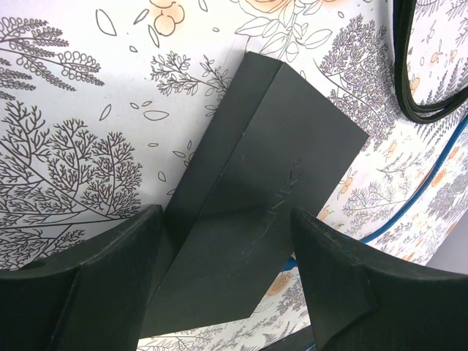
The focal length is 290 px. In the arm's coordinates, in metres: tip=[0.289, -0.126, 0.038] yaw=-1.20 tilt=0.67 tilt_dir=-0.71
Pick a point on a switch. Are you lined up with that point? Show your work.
Switch: pixel (256, 183)
Going straight down, the gripper lands at: (225, 212)
Offset right in the picture ~ 0.015 m
Offset up in the picture ~ 0.016 m
Picture right, in the arm's axes = (cos(yaw), sin(yaw)) = (cos(-1.20), sin(-1.20)) = (0.362, -0.932)
Picture up, in the arm's axes = (-sin(yaw), cos(yaw)) = (0.932, 0.362)
Move = offset right * picture right + offset up * picture up = 0.015 * (0.362, -0.932) + 0.016 * (0.932, 0.362) = (0.020, -0.008) m
Target = tip + move = (0.289, -0.126) + (0.020, -0.008) = (0.309, -0.134) m
Distance to move = sqrt(0.020**2 + (-0.008)**2) = 0.022 m
Lined up (within 0.02 m)? 0.022 >= 0.02, so no
